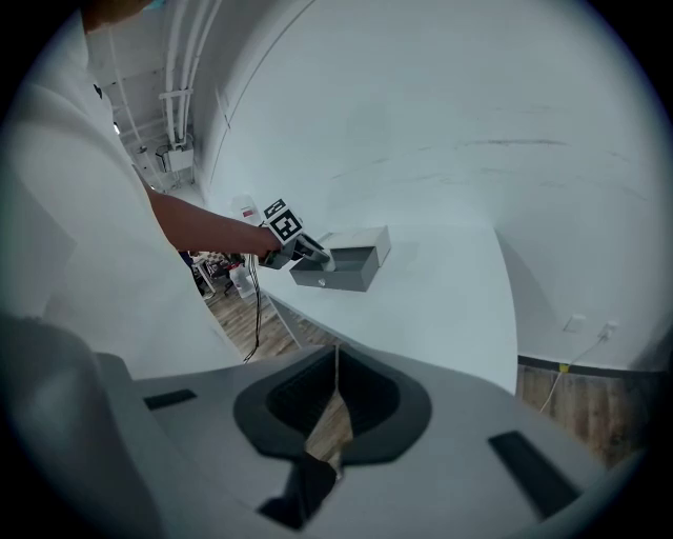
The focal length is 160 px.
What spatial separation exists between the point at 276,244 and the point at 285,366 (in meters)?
0.323

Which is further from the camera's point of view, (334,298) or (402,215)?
(402,215)

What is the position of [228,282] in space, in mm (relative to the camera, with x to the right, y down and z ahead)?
(-2112, 292, 2752)

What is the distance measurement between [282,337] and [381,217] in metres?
1.271

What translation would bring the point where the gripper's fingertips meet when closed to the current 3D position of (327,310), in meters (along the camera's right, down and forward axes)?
(-0.014, 0.041, 0.240)

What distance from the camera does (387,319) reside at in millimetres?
276

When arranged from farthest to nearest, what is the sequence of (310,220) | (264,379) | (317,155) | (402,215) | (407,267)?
(310,220)
(317,155)
(402,215)
(407,267)
(264,379)

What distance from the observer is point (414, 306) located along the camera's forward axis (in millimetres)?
280

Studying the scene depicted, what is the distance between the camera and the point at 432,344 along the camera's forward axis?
0.204 m

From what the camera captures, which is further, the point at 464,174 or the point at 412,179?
the point at 412,179

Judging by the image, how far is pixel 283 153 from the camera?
3.085ft

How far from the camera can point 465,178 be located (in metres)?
0.441

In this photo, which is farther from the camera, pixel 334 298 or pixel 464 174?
pixel 464 174

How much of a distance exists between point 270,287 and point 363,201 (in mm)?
601

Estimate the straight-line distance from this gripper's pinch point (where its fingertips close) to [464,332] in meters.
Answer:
0.230

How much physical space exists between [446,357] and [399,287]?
0.181 m

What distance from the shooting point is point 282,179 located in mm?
1085

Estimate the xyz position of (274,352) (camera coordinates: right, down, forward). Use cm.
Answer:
(-51.9, 70.9, 119.5)

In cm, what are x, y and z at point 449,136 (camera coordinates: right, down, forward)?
(40.0, -46.7, 39.6)

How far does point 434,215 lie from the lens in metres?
0.587

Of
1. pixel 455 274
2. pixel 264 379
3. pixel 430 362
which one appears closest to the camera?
pixel 264 379

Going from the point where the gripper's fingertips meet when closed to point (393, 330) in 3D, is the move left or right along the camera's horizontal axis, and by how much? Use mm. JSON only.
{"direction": "right", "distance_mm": 104}

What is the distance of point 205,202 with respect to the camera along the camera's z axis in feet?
11.989

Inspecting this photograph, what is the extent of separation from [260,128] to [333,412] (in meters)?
2.003

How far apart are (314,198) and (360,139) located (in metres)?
0.467

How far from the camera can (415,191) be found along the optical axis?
0.587m

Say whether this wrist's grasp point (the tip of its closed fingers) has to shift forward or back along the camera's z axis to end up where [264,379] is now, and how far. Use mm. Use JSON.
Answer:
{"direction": "back", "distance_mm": 46}
